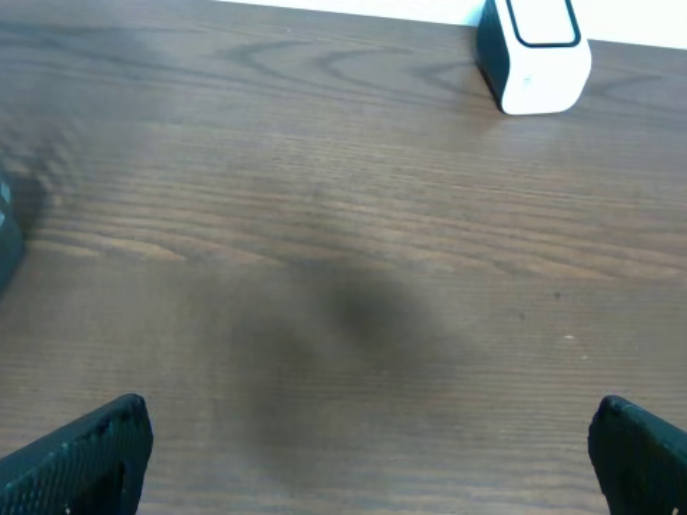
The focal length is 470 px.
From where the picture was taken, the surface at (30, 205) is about 0.372 meters away.
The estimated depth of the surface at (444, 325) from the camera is 0.341 meters.
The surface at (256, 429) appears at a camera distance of 0.294 meters.
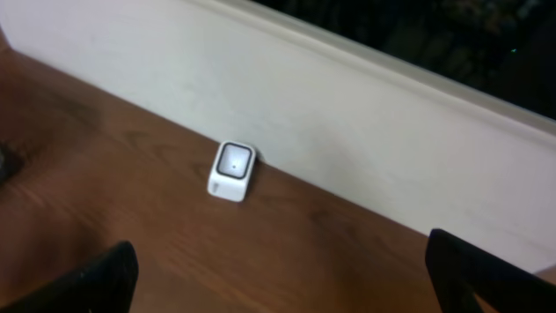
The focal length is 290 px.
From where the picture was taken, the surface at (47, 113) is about 0.739 meters away.
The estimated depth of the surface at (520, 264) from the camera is 0.707 meters.
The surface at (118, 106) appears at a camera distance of 0.808 meters.
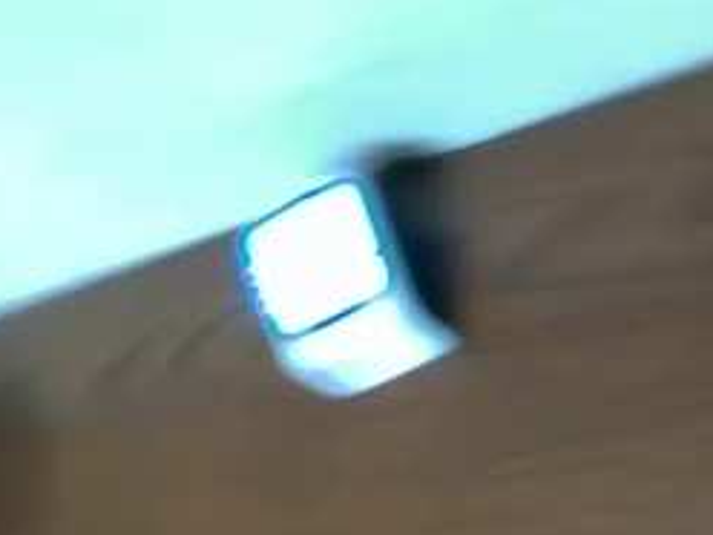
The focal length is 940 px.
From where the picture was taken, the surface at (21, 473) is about 0.879 meters away.
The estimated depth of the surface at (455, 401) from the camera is 0.601 meters.
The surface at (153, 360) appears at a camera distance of 0.810 meters.
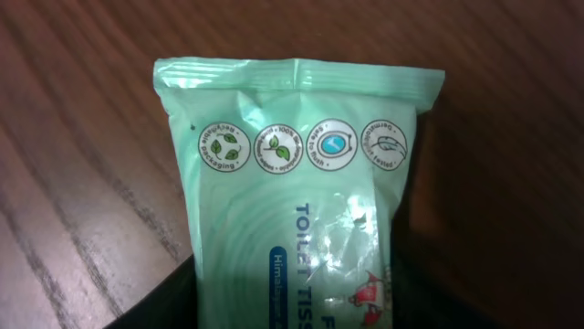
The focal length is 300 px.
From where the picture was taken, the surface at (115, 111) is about 0.106 meters away.
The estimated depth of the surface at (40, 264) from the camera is 0.098 meters.
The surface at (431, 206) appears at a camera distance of 0.106 meters.
